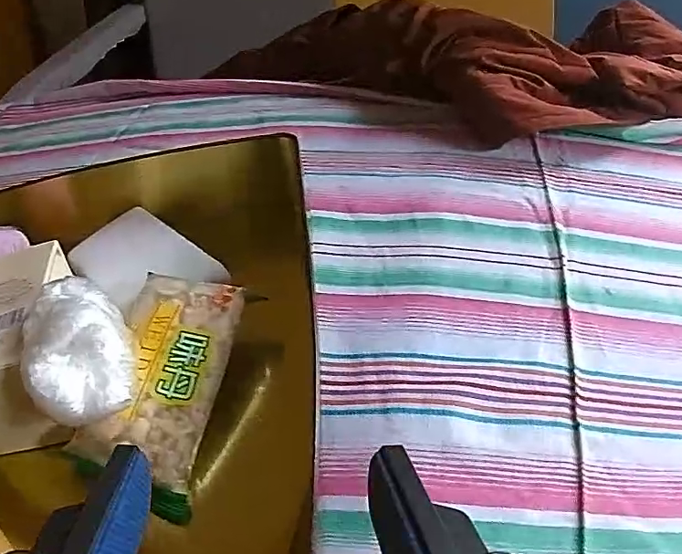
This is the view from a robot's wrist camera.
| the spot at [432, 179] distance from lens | 35.0cm |
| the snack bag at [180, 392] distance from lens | 20.4cm |
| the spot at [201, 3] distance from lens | 91.2cm |
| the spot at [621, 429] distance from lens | 21.9cm |
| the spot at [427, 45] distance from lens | 40.6cm |
